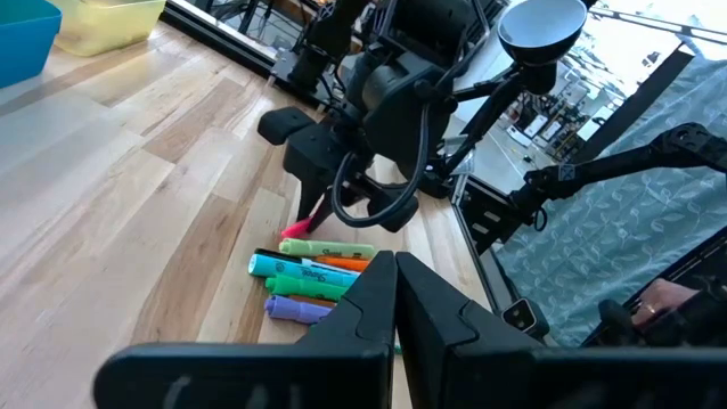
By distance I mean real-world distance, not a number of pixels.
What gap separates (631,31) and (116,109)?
544.6cm

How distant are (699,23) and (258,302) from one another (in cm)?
501.9

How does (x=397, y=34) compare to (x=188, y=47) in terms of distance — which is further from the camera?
(x=188, y=47)

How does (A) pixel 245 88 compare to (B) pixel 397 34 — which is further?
(A) pixel 245 88

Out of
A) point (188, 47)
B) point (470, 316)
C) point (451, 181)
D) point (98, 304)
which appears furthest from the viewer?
point (451, 181)

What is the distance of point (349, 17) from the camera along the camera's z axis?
0.627 m

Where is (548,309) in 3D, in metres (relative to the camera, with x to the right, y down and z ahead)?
(1.302, 0.736, 2.565)

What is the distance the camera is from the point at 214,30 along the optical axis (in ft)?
2.362

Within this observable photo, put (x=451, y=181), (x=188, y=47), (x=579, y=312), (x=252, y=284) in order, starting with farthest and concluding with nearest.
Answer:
(x=579, y=312)
(x=451, y=181)
(x=188, y=47)
(x=252, y=284)

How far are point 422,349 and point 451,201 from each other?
0.707m

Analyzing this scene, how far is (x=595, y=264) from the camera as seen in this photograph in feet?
7.725

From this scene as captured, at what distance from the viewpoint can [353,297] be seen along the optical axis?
0.244ft

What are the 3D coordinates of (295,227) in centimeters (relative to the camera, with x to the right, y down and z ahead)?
(-7.4, 2.5, 40.8)

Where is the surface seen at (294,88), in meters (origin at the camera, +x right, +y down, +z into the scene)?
(-0.133, -0.225, 0.717)

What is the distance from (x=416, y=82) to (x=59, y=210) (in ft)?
0.951

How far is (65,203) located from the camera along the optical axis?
0.961 ft

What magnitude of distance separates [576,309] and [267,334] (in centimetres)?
261.3

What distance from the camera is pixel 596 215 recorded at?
2.440m

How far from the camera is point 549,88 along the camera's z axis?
65.6cm

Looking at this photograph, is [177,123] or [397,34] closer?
[397,34]

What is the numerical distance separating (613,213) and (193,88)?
8.494 feet

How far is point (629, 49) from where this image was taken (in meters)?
4.223

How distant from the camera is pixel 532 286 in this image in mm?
2752
